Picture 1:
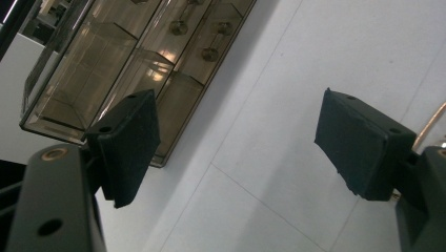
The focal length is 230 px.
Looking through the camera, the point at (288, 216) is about 12.1cm away.
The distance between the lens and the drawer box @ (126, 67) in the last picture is 15.6cm.
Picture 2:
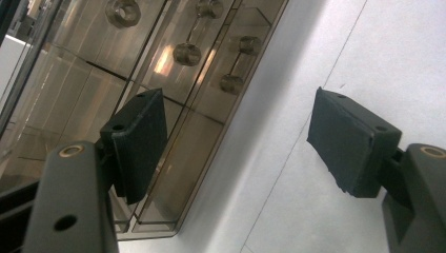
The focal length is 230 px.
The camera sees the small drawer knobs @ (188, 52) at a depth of 11.1cm.
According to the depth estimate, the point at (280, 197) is 11.5cm from the camera.
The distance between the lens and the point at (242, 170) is 13.3cm.
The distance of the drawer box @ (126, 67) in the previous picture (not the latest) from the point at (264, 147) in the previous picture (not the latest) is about 10.7cm.
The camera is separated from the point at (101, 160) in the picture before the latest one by 7.3cm.
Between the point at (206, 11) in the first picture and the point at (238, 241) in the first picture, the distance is 16.4cm.
